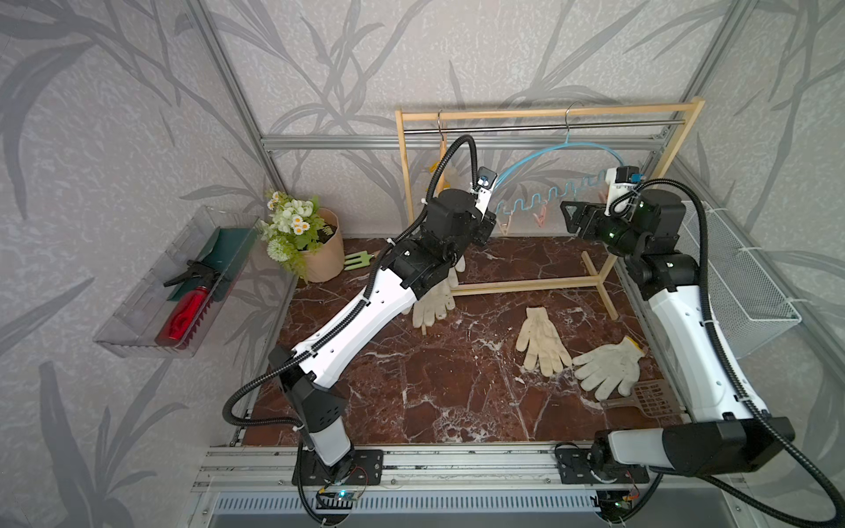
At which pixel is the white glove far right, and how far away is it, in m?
(603, 367), 0.906 m
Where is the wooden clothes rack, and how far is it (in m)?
(696, 104), 0.638 m
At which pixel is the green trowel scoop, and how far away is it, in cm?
(221, 255), 73.9 cm
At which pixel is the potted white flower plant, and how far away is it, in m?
(307, 236), 0.888 m
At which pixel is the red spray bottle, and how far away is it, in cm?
(187, 312), 60.8 cm
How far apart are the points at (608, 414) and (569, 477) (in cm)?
19.4
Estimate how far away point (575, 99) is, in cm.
89.2
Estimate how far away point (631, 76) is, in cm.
84.7
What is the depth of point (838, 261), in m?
0.561
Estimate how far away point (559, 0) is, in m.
0.727
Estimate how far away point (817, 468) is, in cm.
34.6
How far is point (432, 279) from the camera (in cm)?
49.5
